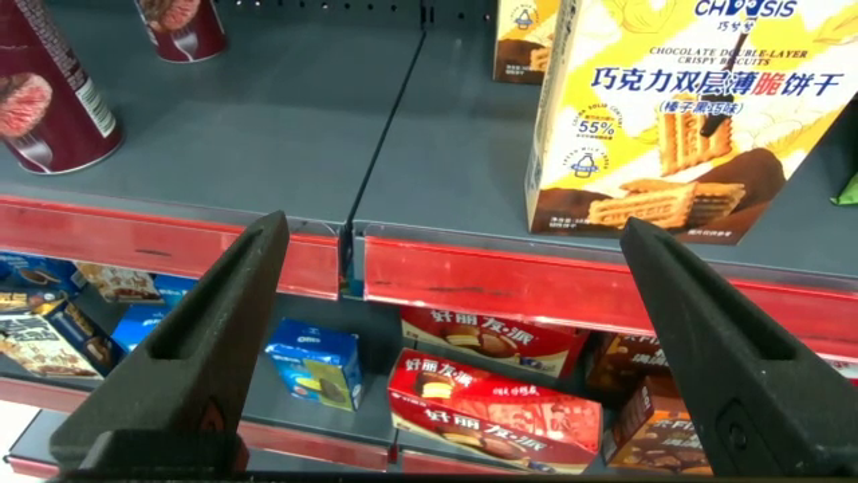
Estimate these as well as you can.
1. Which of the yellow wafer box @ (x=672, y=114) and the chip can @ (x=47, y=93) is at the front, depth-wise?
yellow wafer box
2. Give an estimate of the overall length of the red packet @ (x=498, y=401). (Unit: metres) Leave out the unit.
0.243
